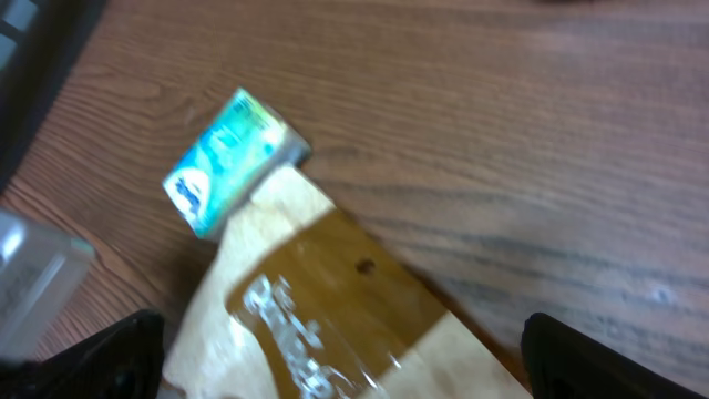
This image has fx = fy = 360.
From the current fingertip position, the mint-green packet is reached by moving 2.1 inches to the left, 0.8 inches up and 4.2 inches forward.
